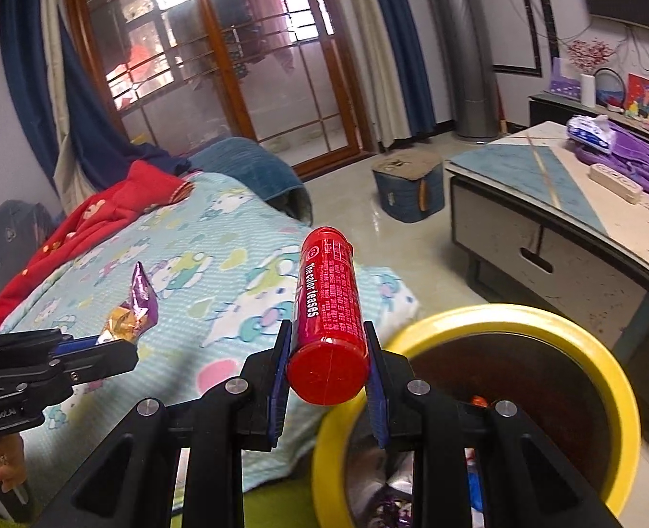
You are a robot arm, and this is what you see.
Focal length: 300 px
Q: Along the viewing direction, how far away is the red cylindrical tube at (326, 308)?
A: Depth: 3.9 inches.
Q: Am I right that the wrapper at (138, 310) is closer to the camera than the spot at pixel (456, 191), or not? Answer yes or no.
A: Yes
Q: Quick one: depth of the blue stool at (408, 187)?
A: Estimated at 46.1 inches.
Q: Depth of the spot at pixel (441, 478) from the viewer?
A: 1.8 inches or so.
Q: How far is the spot at pixel (330, 424) from where the picture was taken?
A: Estimated at 8.0 inches.
Q: I need to know: is the spot at pixel (317, 66) nearer the camera than the spot at pixel (308, 358) is? Answer yes or no.
A: No
Q: How far does the spot at pixel (400, 227) lie from the point of view of this shot?
A: About 50.4 inches.
Q: quick q: the spot at pixel (388, 125) under 30 inches from the cam? Answer yes or no.
A: No
